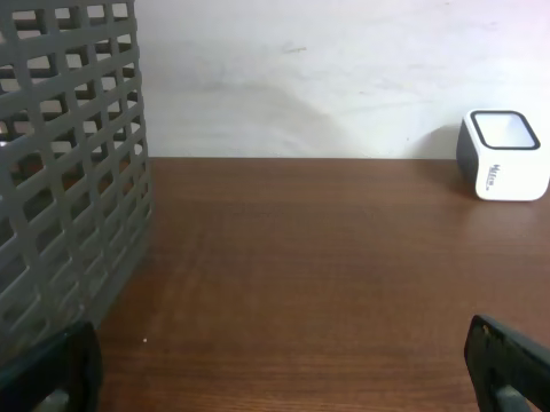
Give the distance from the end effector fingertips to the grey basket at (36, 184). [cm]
roughly 18.1 cm
